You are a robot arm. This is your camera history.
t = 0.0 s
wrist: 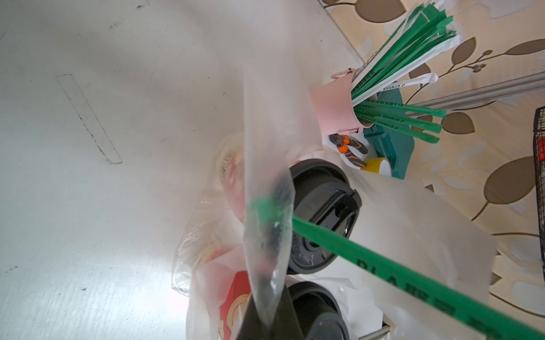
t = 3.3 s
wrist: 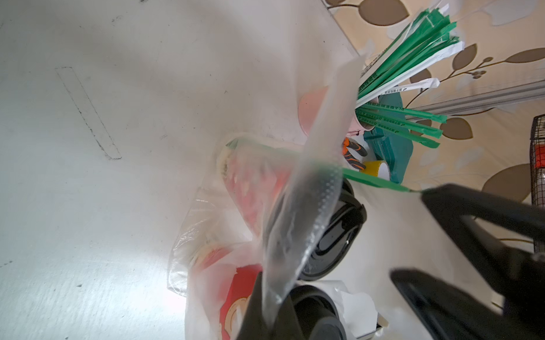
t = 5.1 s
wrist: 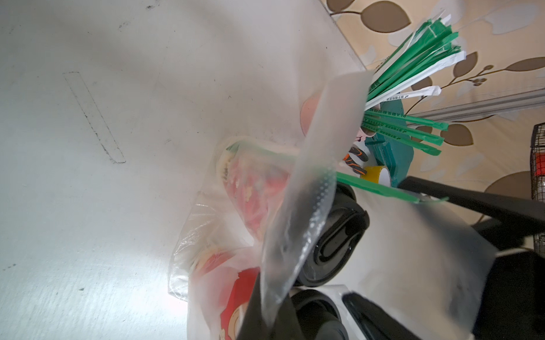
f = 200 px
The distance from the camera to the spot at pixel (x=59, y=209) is 0.18 m.
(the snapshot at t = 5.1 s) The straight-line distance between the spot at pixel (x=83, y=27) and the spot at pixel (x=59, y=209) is 0.17 m.
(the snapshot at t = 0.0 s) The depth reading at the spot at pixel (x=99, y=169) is 0.20 m.
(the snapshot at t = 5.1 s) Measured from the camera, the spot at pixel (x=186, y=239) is 0.25 m away.
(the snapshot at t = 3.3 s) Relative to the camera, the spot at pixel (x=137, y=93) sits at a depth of 0.22 m.
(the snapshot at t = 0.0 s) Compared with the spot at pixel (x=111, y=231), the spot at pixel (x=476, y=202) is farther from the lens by 0.37 m.
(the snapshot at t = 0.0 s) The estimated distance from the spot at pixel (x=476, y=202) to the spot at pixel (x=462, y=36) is 0.43 m.
